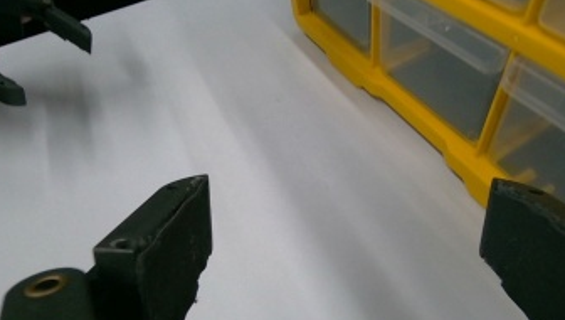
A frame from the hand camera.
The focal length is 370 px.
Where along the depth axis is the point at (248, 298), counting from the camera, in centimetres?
22.9 centimetres
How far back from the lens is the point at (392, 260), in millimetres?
225 millimetres
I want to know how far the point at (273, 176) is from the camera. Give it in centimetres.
28.7 centimetres
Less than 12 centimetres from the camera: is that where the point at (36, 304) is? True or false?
True
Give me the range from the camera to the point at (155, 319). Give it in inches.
2.8 inches
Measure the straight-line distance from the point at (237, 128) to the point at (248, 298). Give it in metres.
0.153 metres
